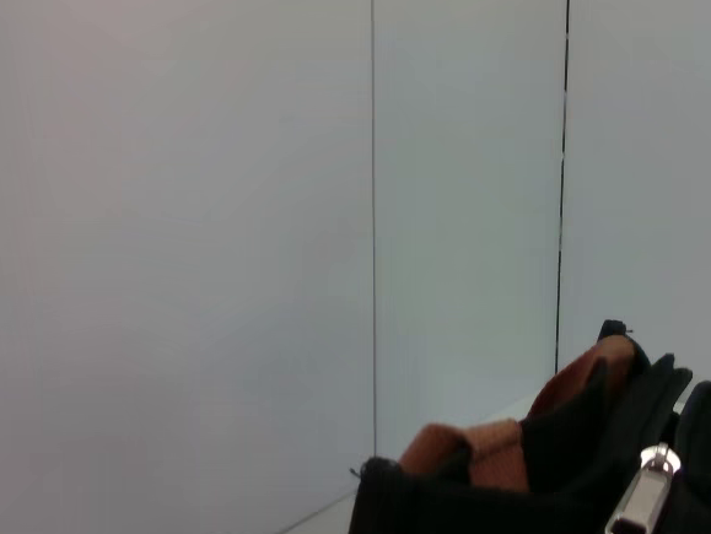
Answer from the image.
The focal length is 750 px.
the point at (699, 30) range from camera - 0.84 metres.
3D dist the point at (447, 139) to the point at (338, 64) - 0.17 metres.
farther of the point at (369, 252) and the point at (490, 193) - The point at (490, 193).
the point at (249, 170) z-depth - 0.53 metres.
